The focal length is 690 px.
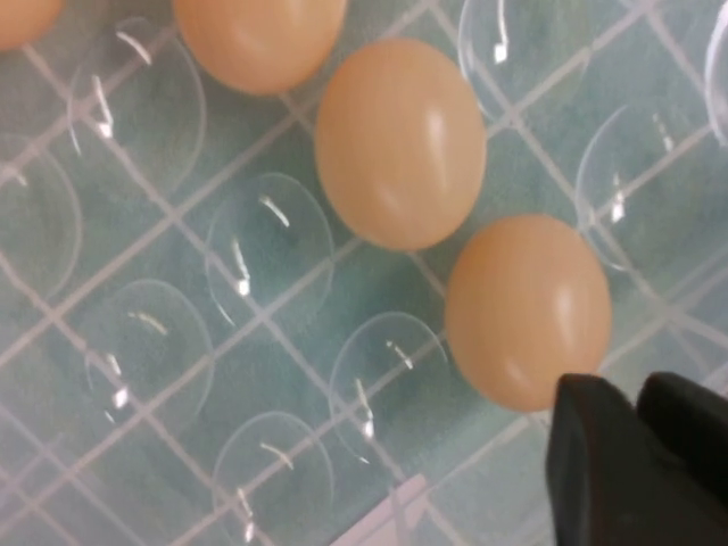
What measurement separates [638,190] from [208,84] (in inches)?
5.06

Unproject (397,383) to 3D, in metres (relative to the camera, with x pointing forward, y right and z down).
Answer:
(0.211, 0.010, 0.032)

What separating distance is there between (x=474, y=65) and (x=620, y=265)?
0.073m

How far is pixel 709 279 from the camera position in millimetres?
209

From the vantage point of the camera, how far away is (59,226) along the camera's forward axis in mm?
205

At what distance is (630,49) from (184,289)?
147 millimetres

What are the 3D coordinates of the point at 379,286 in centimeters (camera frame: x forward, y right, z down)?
(20.7, 0.4, 0.2)

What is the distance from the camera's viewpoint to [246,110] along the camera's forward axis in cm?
19.9

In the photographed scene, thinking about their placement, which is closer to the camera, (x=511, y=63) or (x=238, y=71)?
(x=238, y=71)

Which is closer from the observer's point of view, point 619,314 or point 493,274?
point 493,274

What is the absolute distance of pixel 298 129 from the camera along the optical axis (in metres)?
0.200

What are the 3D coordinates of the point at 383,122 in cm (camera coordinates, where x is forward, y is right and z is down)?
(16.1, 0.4, -3.7)

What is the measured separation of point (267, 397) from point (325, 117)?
8.9cm

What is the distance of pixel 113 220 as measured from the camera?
204 millimetres

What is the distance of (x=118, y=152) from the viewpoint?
20.1cm

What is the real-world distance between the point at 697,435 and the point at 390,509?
0.446 ft

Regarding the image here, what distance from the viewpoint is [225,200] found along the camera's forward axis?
0.665ft

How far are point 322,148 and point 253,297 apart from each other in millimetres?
57

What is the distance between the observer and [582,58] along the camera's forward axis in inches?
7.82

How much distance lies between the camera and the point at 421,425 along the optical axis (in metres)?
0.214

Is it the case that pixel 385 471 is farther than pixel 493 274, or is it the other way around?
pixel 385 471
